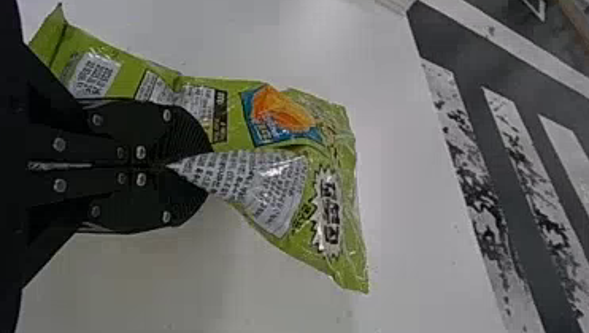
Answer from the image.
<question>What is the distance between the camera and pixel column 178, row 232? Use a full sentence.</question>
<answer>Looking through the camera, pixel column 178, row 232 is about 10.8 inches away.</answer>
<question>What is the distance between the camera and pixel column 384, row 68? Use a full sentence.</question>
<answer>Looking through the camera, pixel column 384, row 68 is about 21.1 inches away.</answer>
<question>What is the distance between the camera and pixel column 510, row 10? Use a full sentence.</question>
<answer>Looking through the camera, pixel column 510, row 10 is about 161.4 inches away.</answer>
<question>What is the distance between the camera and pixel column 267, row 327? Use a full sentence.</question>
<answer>Looking through the camera, pixel column 267, row 327 is about 10.5 inches away.</answer>
